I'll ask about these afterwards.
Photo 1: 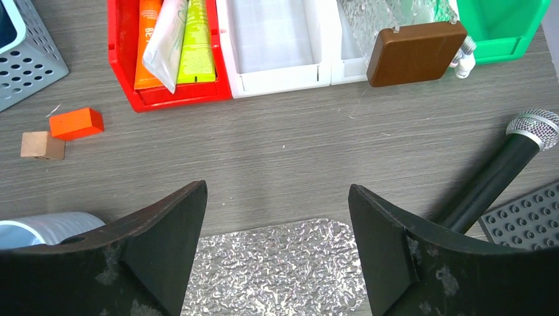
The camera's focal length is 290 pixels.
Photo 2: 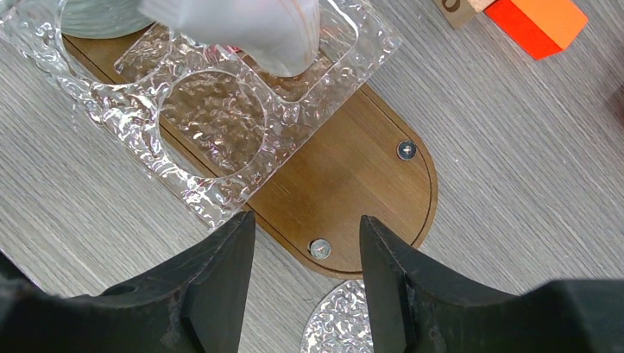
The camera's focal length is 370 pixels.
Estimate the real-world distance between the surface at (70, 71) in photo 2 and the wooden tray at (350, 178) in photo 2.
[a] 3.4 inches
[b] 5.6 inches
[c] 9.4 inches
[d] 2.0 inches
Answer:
[b]
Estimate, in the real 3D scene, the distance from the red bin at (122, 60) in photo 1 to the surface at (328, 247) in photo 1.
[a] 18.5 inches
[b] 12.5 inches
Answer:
[b]
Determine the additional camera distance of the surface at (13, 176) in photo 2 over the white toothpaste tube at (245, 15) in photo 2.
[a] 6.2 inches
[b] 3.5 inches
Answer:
[a]
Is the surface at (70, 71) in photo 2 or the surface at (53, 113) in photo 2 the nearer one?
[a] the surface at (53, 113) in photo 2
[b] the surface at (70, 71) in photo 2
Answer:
[b]
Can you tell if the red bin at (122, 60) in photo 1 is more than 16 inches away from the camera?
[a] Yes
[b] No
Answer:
[b]
